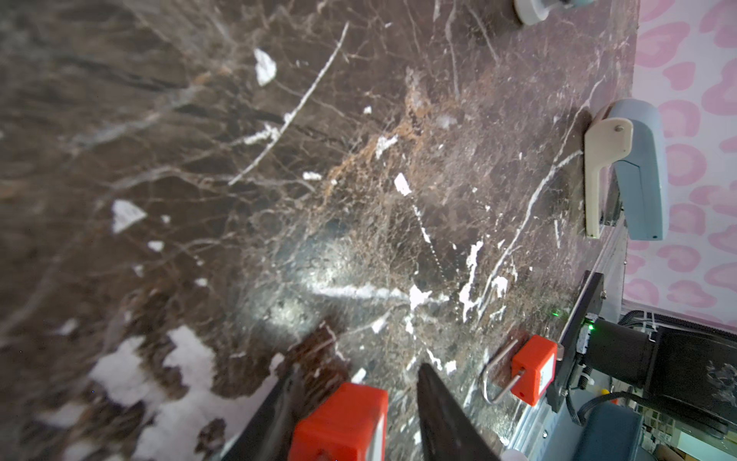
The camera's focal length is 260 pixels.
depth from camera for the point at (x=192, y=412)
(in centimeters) 7.8 cm
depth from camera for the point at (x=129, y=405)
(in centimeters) 6.9 cm
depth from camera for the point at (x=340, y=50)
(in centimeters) 9.0 cm
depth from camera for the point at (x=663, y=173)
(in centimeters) 25.0 cm
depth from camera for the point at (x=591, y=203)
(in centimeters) 30.0 cm
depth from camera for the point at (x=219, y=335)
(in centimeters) 8.0 cm
